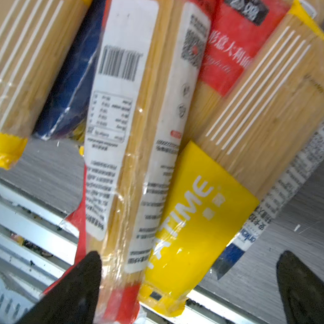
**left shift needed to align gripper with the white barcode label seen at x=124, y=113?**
Yes

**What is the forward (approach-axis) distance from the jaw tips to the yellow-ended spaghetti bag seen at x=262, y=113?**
0.104m

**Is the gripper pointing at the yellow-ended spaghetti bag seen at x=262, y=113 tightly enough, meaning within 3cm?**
No

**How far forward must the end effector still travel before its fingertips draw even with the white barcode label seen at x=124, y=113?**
0.086m

